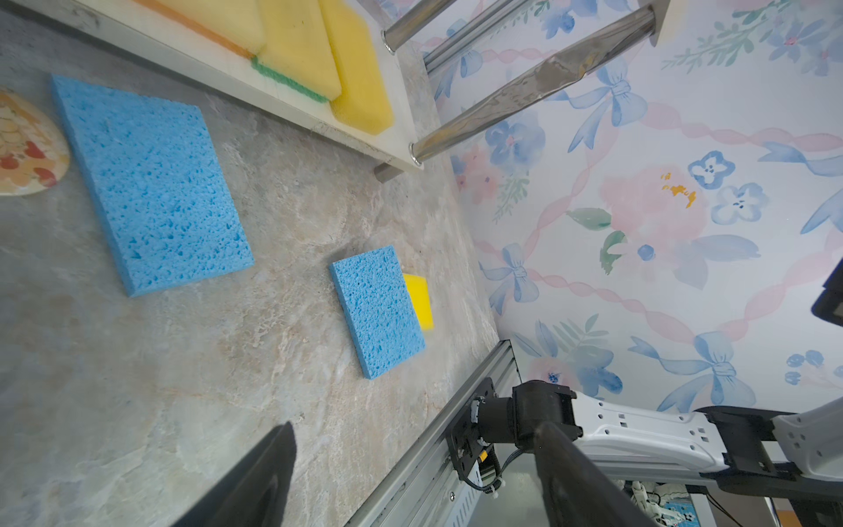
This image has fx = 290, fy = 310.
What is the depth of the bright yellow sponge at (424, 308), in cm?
38.2
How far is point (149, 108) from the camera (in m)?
0.203
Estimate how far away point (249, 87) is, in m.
0.211
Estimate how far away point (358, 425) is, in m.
0.297
